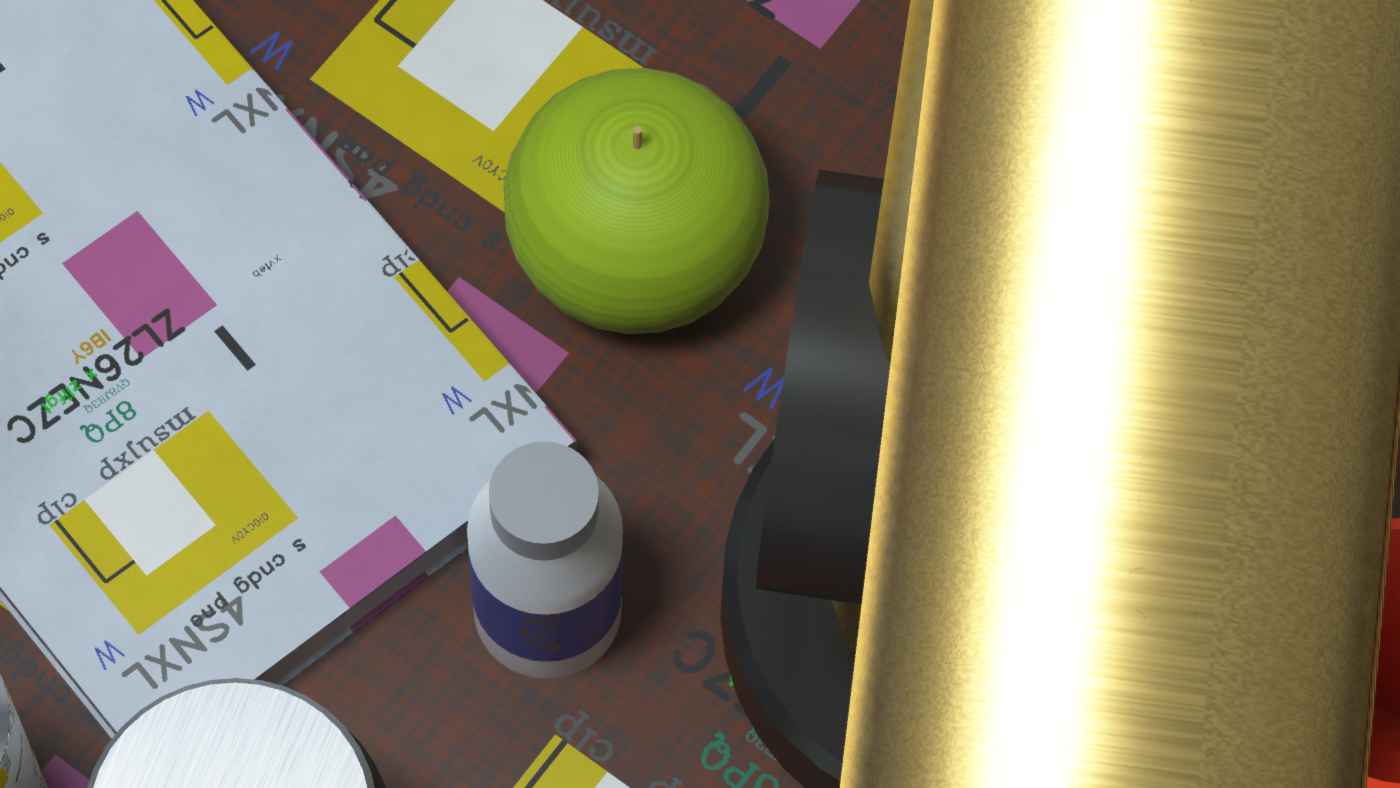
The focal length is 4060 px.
(1) What distance separates the bottle @ (x=546, y=562) from the camera? (Unit: meters)
Solution: 1.116 m
(2) How far back from the lens is pixel (x=478, y=767)? (Unit: meters)
Solution: 1.173 m
(3) Which of these two is further from the camera: pixel (x=1123, y=224), pixel (x=258, y=188)?
Solution: Pixel (x=258, y=188)
(4) Is pixel (x=454, y=529) less than 2.5 m away from where the picture was taken? (yes/no)
Solution: Yes
(5) Estimate the distance from the camera to pixel (x=359, y=536). (Unit: meters)
Solution: 1.178 m
